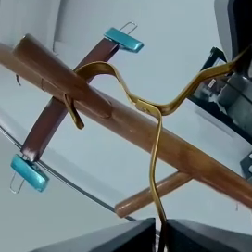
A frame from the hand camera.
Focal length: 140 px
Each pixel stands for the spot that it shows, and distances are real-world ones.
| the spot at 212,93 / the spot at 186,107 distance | 460 mm |
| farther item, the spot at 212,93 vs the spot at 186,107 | the spot at 186,107 |
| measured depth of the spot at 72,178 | 830 mm |
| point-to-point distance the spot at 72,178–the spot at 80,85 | 838 mm |
